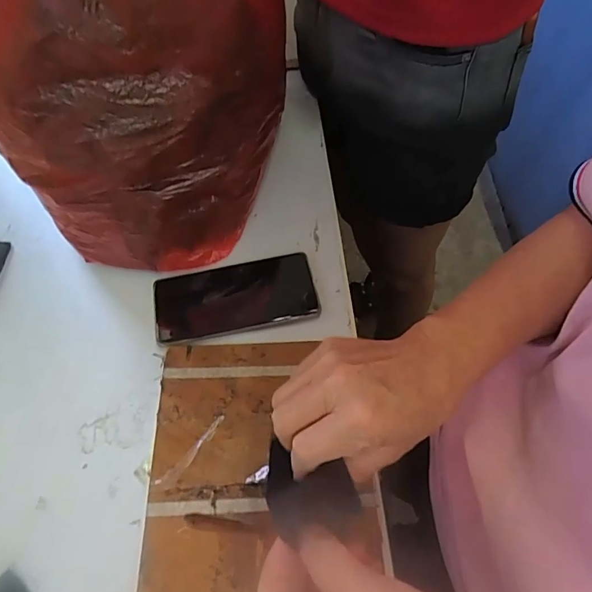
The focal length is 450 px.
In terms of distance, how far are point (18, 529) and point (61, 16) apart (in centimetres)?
37.7

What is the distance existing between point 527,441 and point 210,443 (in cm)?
24.1

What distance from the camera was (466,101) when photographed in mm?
469

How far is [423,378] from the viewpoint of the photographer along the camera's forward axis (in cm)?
25.5

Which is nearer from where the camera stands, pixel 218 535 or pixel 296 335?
pixel 218 535

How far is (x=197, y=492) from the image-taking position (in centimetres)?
36.5

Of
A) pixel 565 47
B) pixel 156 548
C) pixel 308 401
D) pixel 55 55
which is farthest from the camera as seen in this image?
pixel 565 47

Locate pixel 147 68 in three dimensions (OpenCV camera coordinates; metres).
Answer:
(-0.111, -0.170, 0.319)

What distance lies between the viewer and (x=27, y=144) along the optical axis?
0.344 m

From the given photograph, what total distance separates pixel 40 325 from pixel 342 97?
41.0 centimetres

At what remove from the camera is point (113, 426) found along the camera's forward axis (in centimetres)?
40.2

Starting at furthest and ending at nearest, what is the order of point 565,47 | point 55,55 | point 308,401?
point 565,47 > point 55,55 > point 308,401

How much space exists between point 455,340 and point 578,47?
0.918m

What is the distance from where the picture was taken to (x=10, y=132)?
1.113 ft

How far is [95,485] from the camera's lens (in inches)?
14.90

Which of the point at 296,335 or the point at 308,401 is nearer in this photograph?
the point at 308,401

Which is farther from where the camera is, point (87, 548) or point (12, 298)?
point (12, 298)

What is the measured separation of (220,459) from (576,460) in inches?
9.92

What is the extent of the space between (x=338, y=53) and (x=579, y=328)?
36.6cm

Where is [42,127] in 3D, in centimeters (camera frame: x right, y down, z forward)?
(-19.4, -12.9, 33.0)

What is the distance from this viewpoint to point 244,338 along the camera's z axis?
0.432 metres

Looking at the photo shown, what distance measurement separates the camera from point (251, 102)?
39.0 cm

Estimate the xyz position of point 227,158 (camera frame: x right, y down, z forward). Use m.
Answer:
(-0.065, -0.130, 0.413)
